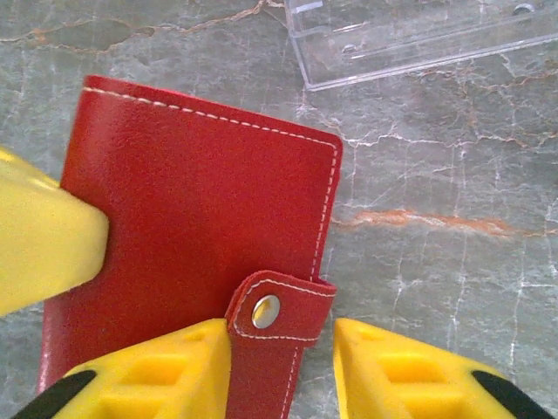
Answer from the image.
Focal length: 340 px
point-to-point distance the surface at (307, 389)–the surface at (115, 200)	0.101 meters
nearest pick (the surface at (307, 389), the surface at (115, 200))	the surface at (115, 200)
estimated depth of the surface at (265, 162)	0.094 meters
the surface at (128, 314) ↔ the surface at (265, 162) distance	0.052 meters
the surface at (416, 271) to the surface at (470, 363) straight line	0.060 meters
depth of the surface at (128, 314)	0.084 meters
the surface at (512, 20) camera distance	0.124 meters
